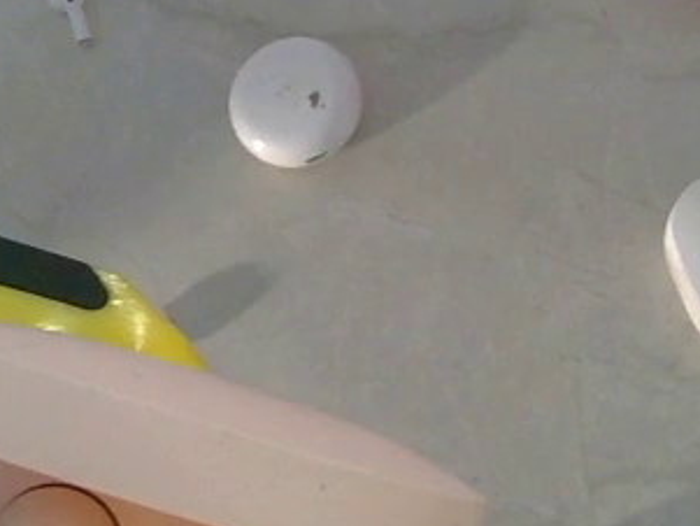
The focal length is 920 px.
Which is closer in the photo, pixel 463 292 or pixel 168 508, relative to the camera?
pixel 168 508

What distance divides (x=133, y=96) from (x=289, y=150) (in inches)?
3.14

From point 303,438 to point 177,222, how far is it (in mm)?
278

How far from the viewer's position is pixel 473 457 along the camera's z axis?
303mm

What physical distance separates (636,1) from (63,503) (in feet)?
1.011

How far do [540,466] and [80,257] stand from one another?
185mm

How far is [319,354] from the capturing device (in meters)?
0.323

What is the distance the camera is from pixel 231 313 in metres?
0.334

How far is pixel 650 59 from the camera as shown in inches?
13.26

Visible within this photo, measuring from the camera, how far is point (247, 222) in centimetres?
34.4

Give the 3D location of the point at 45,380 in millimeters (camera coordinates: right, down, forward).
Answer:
(-24, 9, 71)

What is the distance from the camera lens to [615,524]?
0.946 feet

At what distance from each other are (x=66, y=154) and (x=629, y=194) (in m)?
0.217

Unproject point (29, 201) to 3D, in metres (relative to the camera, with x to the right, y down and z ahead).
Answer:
(-0.128, -0.024, 0.363)

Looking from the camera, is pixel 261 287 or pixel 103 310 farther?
pixel 261 287

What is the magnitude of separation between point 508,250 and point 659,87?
0.268ft

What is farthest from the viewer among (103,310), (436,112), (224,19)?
(224,19)

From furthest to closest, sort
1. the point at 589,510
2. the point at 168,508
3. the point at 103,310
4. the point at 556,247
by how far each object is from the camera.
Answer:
1. the point at 556,247
2. the point at 589,510
3. the point at 103,310
4. the point at 168,508

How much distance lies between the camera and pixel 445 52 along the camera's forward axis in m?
0.352

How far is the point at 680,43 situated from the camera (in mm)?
337

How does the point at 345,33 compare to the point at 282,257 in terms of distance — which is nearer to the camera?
the point at 282,257

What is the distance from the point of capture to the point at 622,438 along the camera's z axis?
11.66 inches

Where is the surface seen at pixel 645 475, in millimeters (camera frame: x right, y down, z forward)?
(95, 68, 291)
